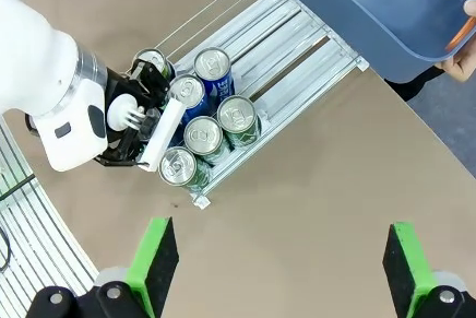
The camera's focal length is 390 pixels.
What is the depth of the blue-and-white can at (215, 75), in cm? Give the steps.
Physical size ≈ 4.4 cm
Edges: (203, 82), (230, 67)
Apparent size = √((230 − 203)² + (82 − 67)²) = 31 px
Distance = focal length × physical size ÷ apparent size = 390 × 4.4 ÷ 31 = 55.4 cm
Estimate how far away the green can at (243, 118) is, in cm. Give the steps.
Physical size ≈ 4.7 cm
Edges: (224, 128), (256, 112)
Apparent size = √((256 − 224)² + (128 − 112)²) = 36 px
Distance = focal length × physical size ÷ apparent size = 390 × 4.7 ÷ 36 = 50.9 cm
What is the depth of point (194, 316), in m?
0.585
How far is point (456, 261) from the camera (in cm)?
59.9
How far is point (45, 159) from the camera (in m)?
0.645
